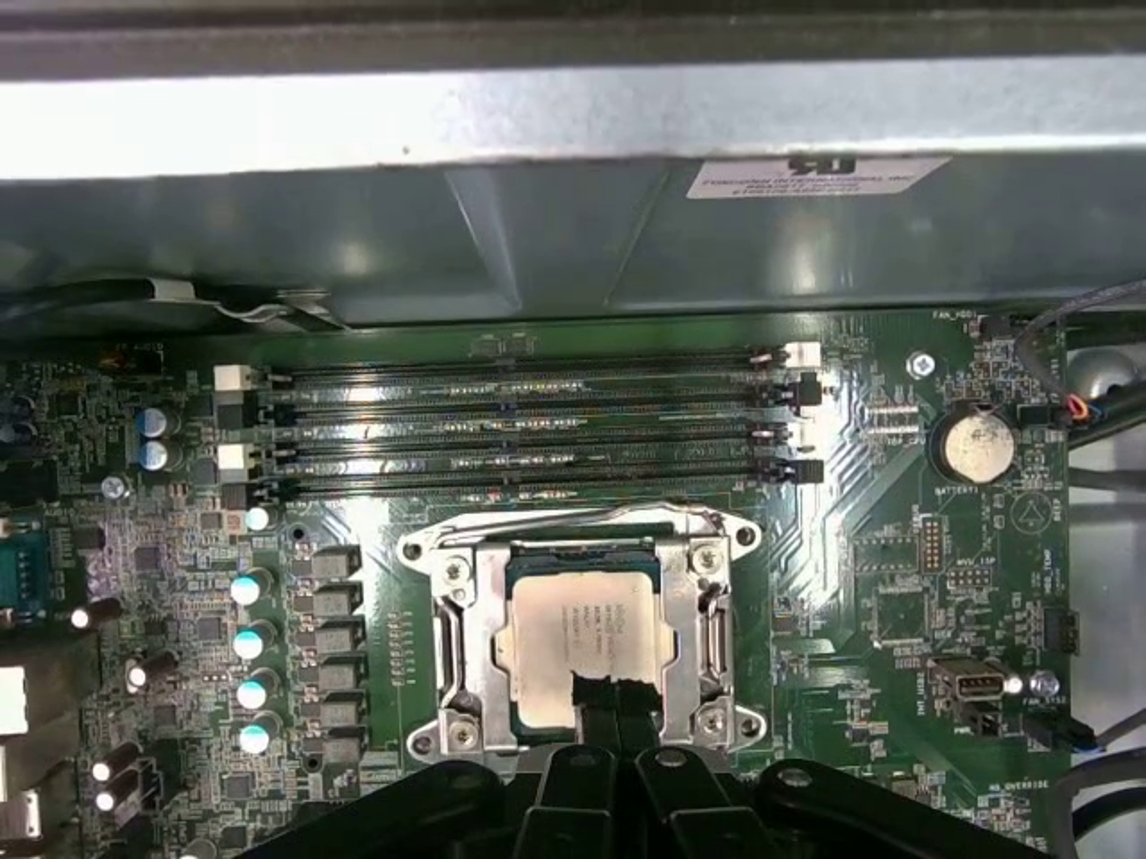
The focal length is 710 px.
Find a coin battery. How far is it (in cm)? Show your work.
Position in the image: (976, 444)
Opposite edges: (935, 447), (1016, 447)
Size in the image = 1016 - 935 = 81 px
Actual size ≈ 2.3 cm
Depth = focal length × actual size / size in the image = 710 × 2.3 / 81 = 20.2 cm
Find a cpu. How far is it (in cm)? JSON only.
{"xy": [586, 623], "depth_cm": 19.6}
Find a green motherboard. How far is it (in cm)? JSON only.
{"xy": [860, 557], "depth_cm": 20.6}
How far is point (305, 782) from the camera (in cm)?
20.4
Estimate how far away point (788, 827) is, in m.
0.102
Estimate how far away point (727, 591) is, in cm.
19.9
